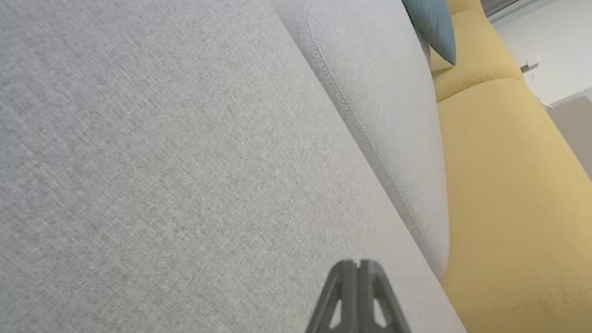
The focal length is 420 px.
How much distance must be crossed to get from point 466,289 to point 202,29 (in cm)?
71.2

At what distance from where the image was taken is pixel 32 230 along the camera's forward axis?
5.86 inches

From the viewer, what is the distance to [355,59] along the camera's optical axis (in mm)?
681

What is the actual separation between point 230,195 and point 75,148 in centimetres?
7.8

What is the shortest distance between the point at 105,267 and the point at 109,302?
0.042 ft

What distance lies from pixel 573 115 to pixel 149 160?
1.90 metres

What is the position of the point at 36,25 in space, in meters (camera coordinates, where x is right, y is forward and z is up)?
(-0.099, 0.185, 0.053)

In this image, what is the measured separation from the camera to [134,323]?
0.16 metres

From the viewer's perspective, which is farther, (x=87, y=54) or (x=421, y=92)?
(x=421, y=92)

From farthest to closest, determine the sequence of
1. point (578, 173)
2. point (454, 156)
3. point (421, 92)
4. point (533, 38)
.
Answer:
1. point (533, 38)
2. point (454, 156)
3. point (421, 92)
4. point (578, 173)

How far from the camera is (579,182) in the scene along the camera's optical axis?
35.66 inches

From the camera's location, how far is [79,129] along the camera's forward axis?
178 mm

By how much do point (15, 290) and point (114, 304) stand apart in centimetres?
3.2

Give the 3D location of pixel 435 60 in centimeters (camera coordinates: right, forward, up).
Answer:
(64.8, 199.6, 49.5)

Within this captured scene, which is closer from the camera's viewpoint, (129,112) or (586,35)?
(129,112)

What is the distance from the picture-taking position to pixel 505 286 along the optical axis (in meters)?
0.73

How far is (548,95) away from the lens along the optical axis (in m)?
1.88

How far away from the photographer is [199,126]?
236 millimetres

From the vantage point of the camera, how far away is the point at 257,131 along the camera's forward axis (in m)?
0.28

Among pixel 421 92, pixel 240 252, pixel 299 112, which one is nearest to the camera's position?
pixel 240 252

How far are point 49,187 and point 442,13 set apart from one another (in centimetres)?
182.3

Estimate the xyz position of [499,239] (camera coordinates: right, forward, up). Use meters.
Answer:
(0.433, 0.842, -0.150)
